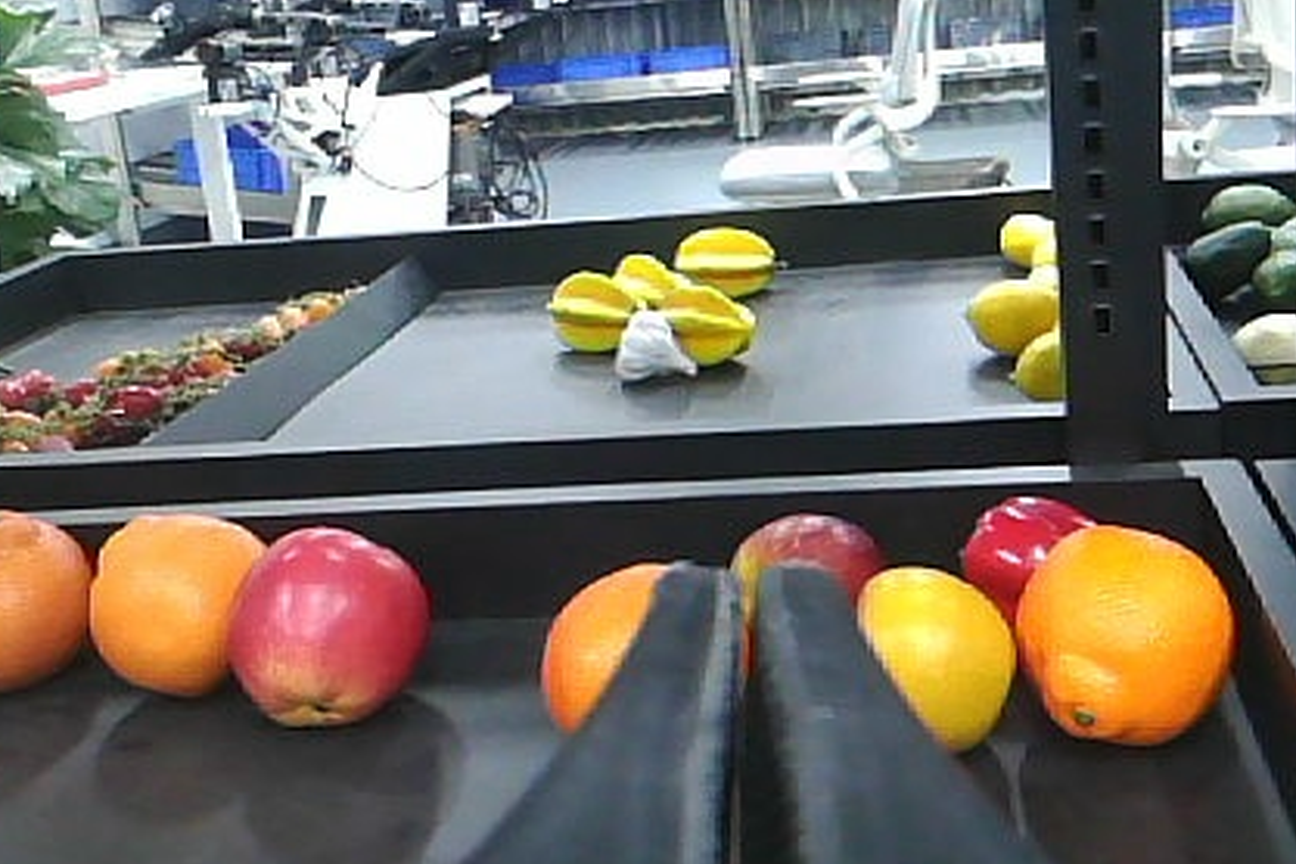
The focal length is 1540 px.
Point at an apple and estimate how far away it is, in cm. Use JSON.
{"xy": [330, 623], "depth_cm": 73.0}
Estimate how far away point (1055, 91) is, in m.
0.780
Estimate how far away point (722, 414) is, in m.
1.166
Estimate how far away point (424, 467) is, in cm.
95.9
